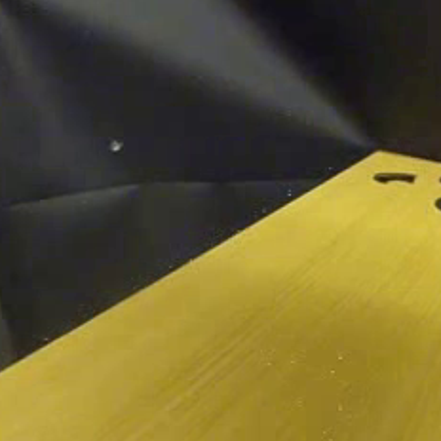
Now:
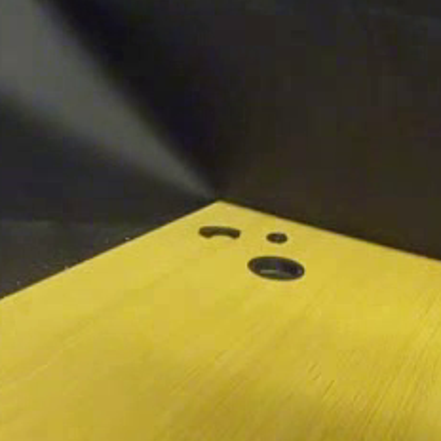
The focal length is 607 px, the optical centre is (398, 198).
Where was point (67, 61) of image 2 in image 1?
[223, 19]
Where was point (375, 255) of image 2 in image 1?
out of view
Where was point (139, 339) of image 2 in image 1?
[368, 277]
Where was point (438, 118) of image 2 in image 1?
out of view
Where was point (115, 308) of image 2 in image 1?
[329, 252]
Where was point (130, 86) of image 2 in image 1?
[292, 40]
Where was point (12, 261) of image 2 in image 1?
[168, 224]
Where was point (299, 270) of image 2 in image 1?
out of view
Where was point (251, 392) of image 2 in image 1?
out of view
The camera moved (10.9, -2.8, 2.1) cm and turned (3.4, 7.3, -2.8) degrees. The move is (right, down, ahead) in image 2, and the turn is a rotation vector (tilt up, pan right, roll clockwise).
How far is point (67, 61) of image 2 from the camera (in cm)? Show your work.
In image 1: (223, 19)
Lens distortion: too large to triangulate
Depth ≈ 61.8 cm
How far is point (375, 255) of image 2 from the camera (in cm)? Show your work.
In image 1: out of view, so can't triangulate
Depth ≈ 67.3 cm
